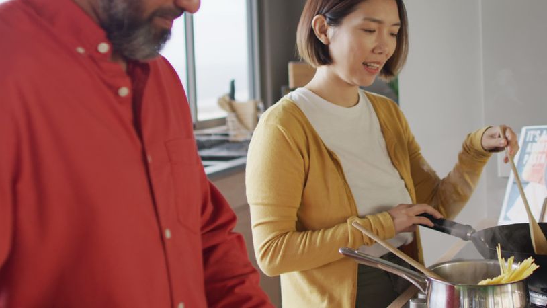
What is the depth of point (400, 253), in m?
1.136
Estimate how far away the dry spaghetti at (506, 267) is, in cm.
109.9
